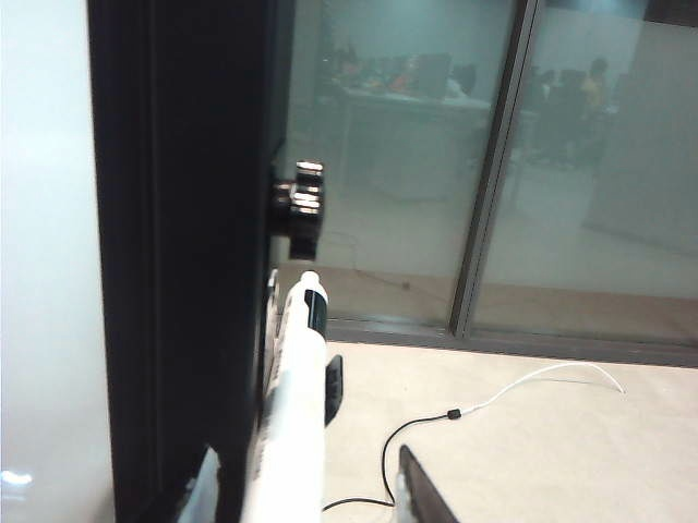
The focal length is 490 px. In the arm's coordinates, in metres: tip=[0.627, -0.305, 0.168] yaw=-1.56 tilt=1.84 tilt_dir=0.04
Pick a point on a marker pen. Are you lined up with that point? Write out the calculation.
Marker pen: at (296, 404)
Where the gripper would land if it went straight down: (306, 471)
Error right in the image ≈ -0.005 m
Error up in the image ≈ 0.019 m
Image right, in the arm's axes = (cos(yaw), sin(yaw)) = (cos(-1.56), sin(-1.56)) = (0.011, -1.000)
Image up, in the arm's axes = (-sin(yaw), cos(yaw)) = (1.000, 0.011)
Move = error right · image right + error up · image up = -0.005 · (0.011, -1.000) + 0.019 · (1.000, 0.011) = (0.019, 0.005) m
New position = tip + move = (0.627, -0.305) + (0.019, 0.005) = (0.646, -0.300) m
Length of the move = √(0.019² + 0.005²) = 0.01965 m
Lined up (within 0.02 m)? 0.01965 < 0.02, so yes
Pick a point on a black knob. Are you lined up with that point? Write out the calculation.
Black knob: at (297, 206)
Where the gripper would land if it went straight down: (306, 471)
Error right in the image ≈ -0.009 m
Error up in the image ≈ 0.019 m
Image right, in the arm's axes = (cos(yaw), sin(yaw)) = (cos(-1.56), sin(-1.56)) = (0.011, -1.000)
Image up, in the arm's axes = (-sin(yaw), cos(yaw)) = (1.000, 0.011)
Move = error right · image right + error up · image up = -0.009 · (0.011, -1.000) + 0.019 · (1.000, 0.011) = (0.019, 0.009) m
New position = tip + move = (0.627, -0.305) + (0.019, 0.009) = (0.646, -0.296) m
Length of the move = √(0.019² + 0.009²) = 0.021 m
Lined up (within 0.02 m)? 0.021 ≥ 0.02, so no
